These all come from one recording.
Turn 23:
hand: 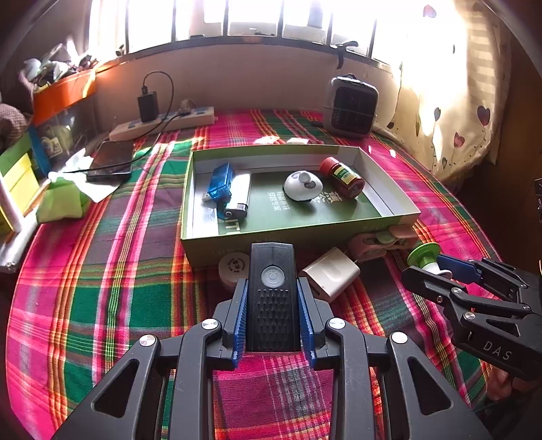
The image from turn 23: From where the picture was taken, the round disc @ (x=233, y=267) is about 15.0 cm away.
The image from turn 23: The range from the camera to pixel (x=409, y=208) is 20.7 cm.
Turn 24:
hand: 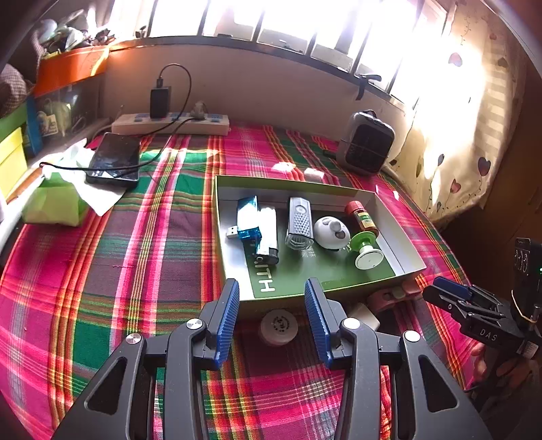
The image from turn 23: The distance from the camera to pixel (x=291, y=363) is 12.1 cm.
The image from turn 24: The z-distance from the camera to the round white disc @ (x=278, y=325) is 14.1 cm.
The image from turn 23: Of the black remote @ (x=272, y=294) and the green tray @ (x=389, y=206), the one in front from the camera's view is the black remote.
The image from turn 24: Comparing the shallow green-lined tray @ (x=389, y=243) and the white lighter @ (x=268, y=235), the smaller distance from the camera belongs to the white lighter.
